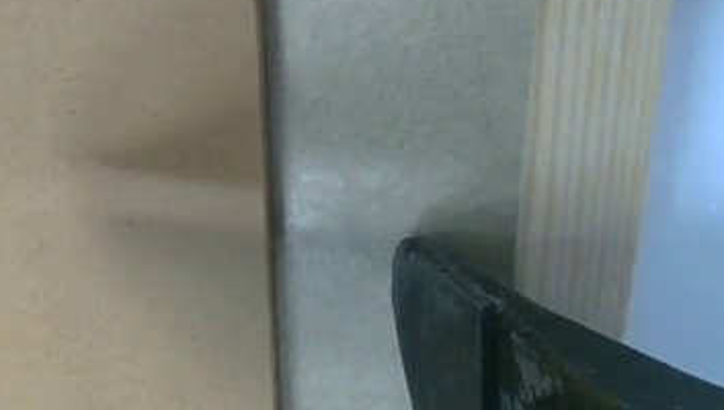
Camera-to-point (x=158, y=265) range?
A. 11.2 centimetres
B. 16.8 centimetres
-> B
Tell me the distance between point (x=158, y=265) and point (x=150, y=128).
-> 2.8 centimetres.
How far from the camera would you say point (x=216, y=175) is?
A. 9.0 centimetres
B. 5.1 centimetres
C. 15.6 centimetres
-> C
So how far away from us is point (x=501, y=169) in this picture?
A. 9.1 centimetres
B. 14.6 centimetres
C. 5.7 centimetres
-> B
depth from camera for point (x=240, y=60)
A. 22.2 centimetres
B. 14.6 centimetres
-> B
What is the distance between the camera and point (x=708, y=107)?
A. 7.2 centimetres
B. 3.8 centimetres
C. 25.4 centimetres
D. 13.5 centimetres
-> D
